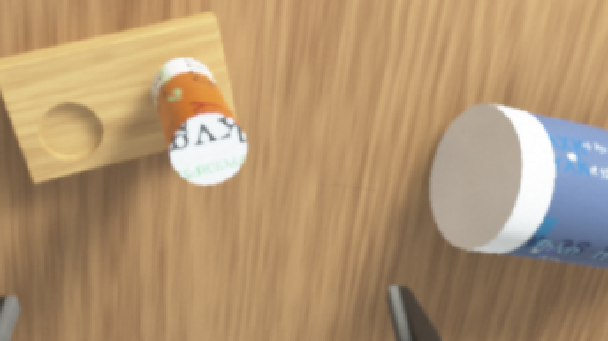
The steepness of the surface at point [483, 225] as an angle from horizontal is 90°.
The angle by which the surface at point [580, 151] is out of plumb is 35°.
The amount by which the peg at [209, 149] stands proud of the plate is 2.4 inches.
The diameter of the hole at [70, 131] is 1.0 inches.
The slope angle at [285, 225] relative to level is 0°.
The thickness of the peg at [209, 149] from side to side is 1.0 inches.
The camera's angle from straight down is 31°.
